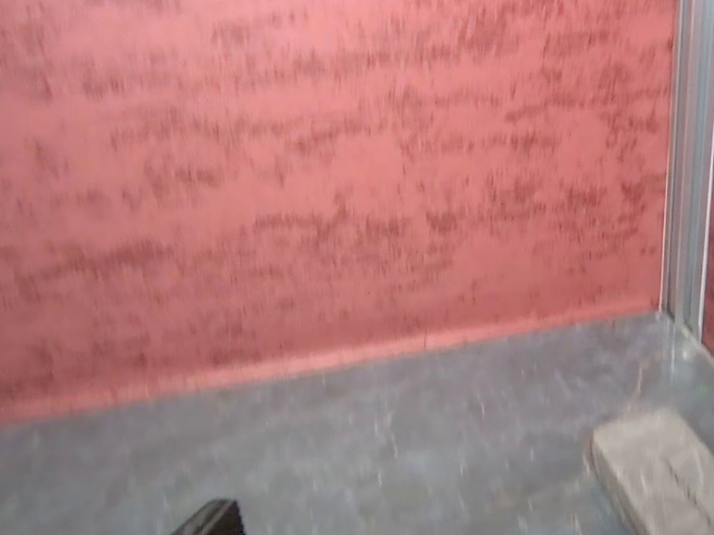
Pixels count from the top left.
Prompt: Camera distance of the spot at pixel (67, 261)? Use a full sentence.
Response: Measured from the camera, the spot at pixel (67, 261) is 0.539m away.

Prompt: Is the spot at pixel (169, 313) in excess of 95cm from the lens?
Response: no

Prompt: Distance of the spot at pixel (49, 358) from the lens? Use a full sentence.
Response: The z-distance from the camera to the spot at pixel (49, 358) is 0.581m.

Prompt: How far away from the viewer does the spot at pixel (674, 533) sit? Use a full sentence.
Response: The spot at pixel (674, 533) lies at roughly 0.270m from the camera.

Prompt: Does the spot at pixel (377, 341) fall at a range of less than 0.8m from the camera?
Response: yes

